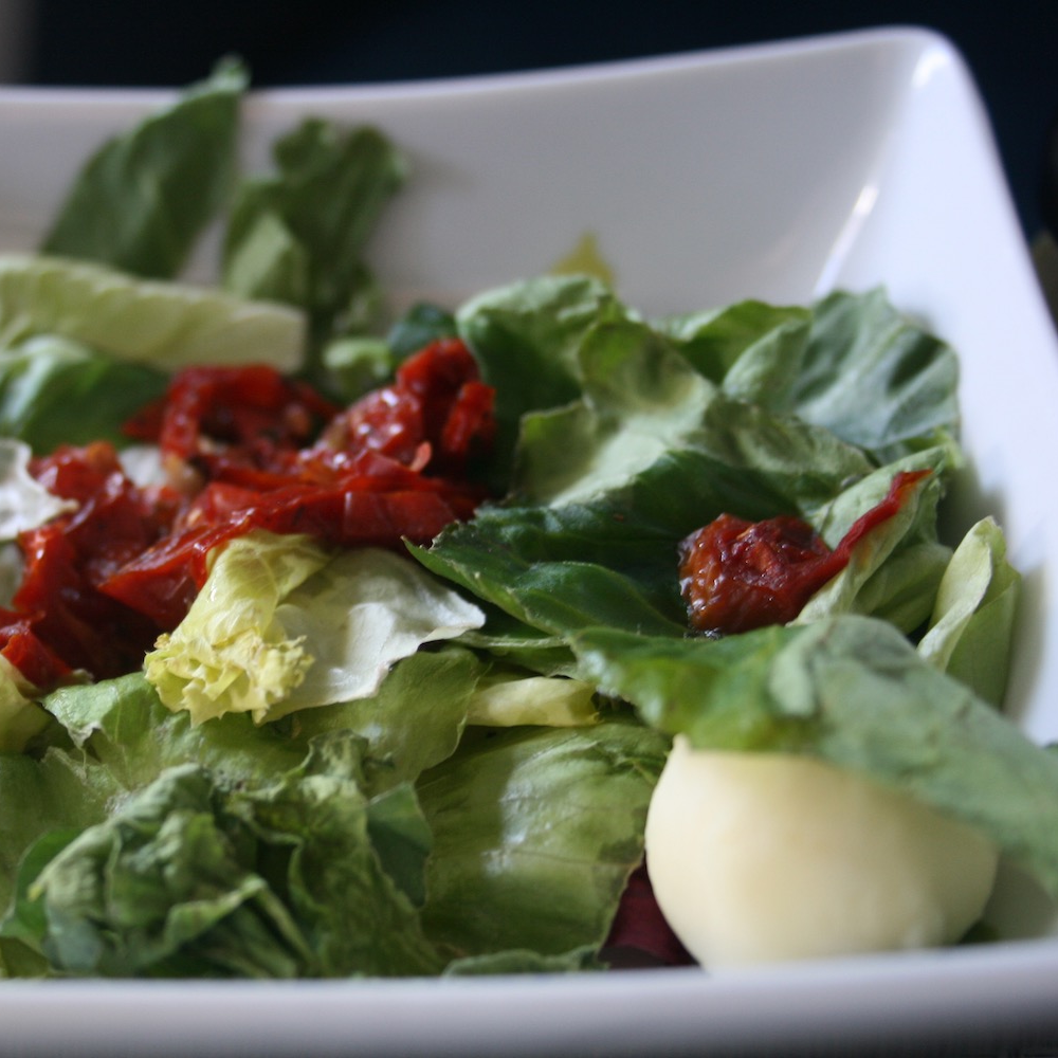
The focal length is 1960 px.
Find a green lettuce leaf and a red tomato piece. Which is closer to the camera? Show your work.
Green lettuce leaf: pixel (226, 883), depth ≈ 15.8 cm
Red tomato piece: pixel (769, 565), depth ≈ 18.1 cm
Comparison: 15.8 < 18.1
Closer: green lettuce leaf
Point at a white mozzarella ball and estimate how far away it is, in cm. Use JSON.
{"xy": [805, 860], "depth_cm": 15.3}
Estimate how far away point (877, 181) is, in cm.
24.0
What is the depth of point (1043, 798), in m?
0.15
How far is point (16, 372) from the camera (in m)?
0.24
